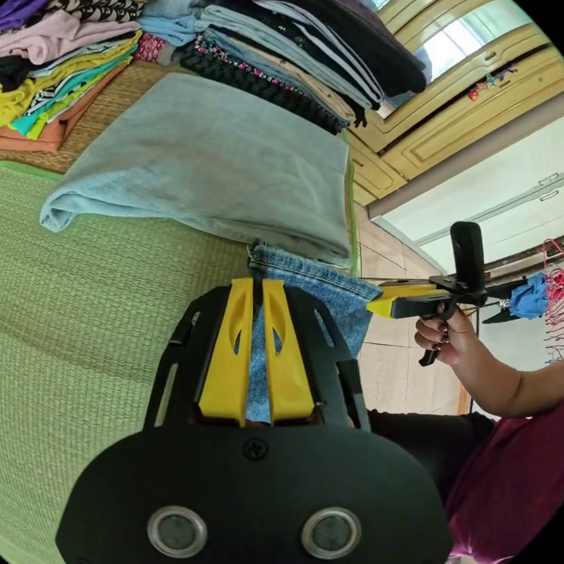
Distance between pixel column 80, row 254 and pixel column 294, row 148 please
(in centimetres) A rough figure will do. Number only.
62
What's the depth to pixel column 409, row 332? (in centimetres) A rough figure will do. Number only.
275
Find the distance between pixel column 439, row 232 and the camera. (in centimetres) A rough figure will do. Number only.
269
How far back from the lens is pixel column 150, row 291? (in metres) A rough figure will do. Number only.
0.38
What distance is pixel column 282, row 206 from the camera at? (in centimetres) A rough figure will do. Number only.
48
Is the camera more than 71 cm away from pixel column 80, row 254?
No
